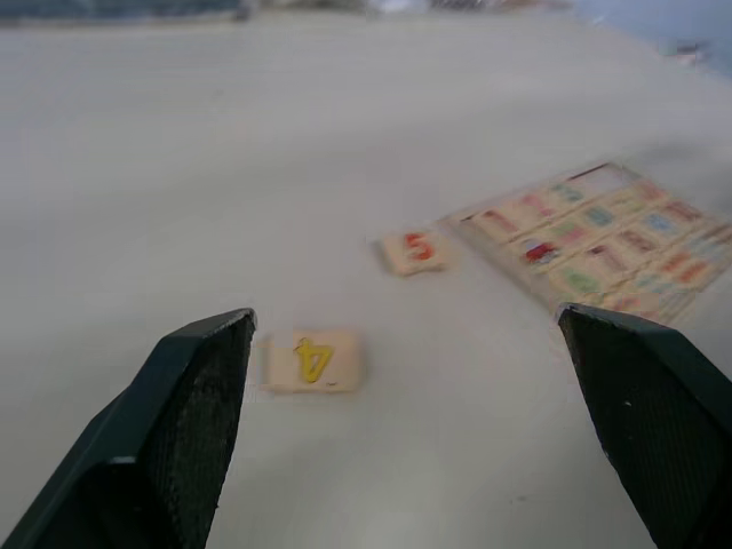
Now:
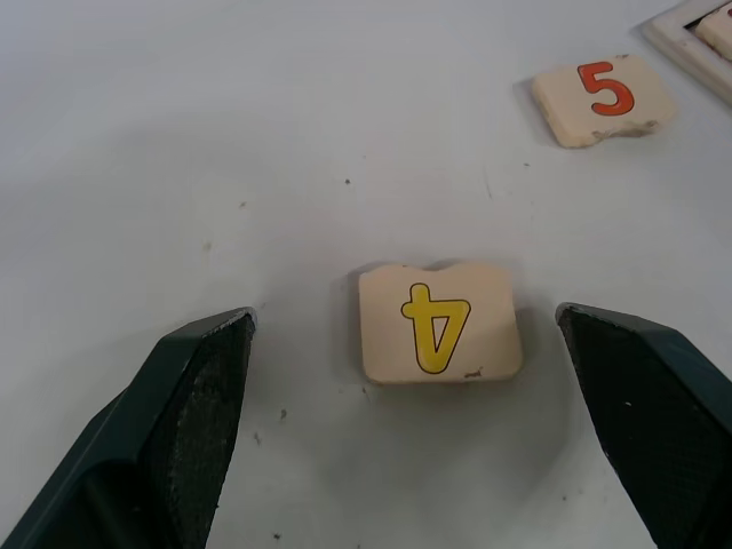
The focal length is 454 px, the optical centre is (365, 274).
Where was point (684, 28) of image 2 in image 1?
[460, 221]
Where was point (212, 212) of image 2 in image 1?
[180, 299]
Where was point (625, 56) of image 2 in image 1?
[429, 231]
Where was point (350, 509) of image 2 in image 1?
[257, 458]
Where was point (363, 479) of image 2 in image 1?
[265, 442]
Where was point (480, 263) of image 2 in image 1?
[341, 330]
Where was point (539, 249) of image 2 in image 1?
[376, 326]
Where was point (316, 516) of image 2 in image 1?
[235, 462]
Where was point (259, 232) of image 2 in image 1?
[209, 311]
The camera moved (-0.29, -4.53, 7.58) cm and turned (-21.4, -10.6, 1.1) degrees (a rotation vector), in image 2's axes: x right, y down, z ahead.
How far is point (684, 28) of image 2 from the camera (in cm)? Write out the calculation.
In image 1: (460, 221)
Lens distortion: small
Corrected for the turn = (460, 221) rotated by (21.4, 10.6, -1.1) degrees = (570, 18)
Parallax in x = 570 - 684 = -114 px
Pixels from centre = 570 - 365 = 205 px
Depth = (focal length * move right - pixels from centre * move ahead) / parallax = (454 * (-0.29) - 205 * 7.58) / (-114) = (-131.66 - 1553.9) / (-114) = -1685.56 / (-114) = 14.8 cm
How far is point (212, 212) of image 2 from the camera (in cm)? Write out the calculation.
In image 1: (180, 299)
Lens distortion: small
Corrected for the turn = (180, 299) rotated by (21.4, 10.6, -1.1) degrees = (265, 130)
Parallax in y = 130 - 212 = -82 px
Pixels from centre = 130 - 274 = -144 px
Depth = (focal length * move down - pixels from centre * move ahead) / parallax = (454 * (-4.53) - (-144) * 7.58) / (-82) = (-2056.62 - (-1091.52)) / (-82) = -965.1 / (-82) = 11.8 cm
